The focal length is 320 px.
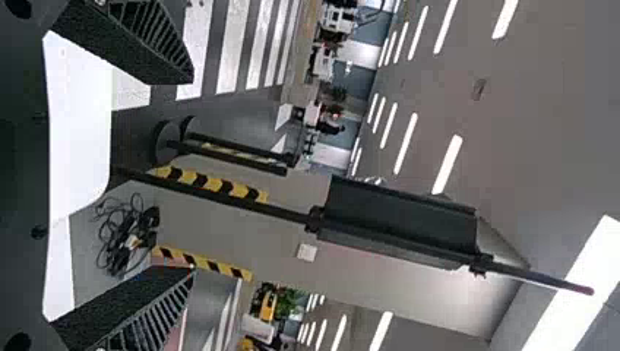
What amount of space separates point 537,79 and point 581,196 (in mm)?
1215

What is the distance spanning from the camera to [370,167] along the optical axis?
9276 mm

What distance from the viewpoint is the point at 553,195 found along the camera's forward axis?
214.8 centimetres

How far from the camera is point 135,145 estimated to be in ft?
6.195

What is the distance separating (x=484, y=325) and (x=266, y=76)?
397.2 centimetres

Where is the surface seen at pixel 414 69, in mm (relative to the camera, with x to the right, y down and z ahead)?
(2266, -2386, 7209)

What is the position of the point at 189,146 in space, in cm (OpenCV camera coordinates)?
(-85.6, -18.6, 216.2)

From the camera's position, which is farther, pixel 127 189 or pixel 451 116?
pixel 451 116

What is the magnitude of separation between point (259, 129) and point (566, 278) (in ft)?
13.888

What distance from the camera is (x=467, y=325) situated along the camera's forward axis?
237.1 centimetres

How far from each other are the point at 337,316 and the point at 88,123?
850.0 centimetres

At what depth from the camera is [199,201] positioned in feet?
7.465

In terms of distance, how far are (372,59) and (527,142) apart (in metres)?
11.362

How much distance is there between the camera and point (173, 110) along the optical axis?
88.19 inches

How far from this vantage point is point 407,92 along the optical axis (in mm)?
7376

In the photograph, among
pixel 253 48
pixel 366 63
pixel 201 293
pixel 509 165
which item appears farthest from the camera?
pixel 366 63

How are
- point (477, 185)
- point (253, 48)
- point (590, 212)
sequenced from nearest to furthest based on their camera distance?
point (590, 212) → point (477, 185) → point (253, 48)

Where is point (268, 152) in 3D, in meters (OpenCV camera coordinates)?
(-0.374, -0.171, 2.553)

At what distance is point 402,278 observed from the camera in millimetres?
2316

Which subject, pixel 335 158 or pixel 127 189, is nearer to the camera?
pixel 127 189

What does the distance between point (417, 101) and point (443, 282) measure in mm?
4706

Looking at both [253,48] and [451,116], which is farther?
[451,116]

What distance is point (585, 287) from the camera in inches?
54.91
